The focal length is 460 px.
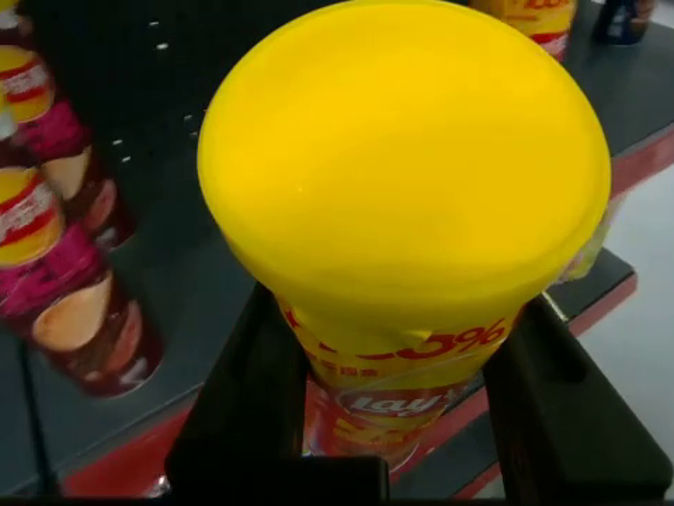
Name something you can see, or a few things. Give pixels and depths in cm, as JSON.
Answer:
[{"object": "yellow lid", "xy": [405, 169], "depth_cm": 6.4}]

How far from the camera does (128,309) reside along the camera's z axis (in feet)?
0.922

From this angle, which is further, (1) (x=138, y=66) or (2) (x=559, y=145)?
(1) (x=138, y=66)

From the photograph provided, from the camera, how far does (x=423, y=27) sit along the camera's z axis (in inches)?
2.96

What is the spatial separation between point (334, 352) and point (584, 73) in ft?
2.028

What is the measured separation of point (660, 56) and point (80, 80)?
0.679 m

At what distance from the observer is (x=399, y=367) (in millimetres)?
75

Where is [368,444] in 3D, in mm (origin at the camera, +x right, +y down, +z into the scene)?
(9, 52, 122)

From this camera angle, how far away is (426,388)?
0.281 ft

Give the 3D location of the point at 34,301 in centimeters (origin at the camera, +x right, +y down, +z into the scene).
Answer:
(-14.8, 2.4, 22.7)

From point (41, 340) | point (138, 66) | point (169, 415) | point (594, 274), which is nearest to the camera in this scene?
point (41, 340)

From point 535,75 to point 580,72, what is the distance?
0.592m

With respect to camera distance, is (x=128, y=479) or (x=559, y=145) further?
(x=128, y=479)

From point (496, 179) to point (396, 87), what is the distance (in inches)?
0.83

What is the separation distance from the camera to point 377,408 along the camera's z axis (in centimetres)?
9.5

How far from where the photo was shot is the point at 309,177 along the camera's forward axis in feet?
0.207

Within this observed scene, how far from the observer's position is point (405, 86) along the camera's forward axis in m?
0.070

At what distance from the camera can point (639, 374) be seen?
1.192m
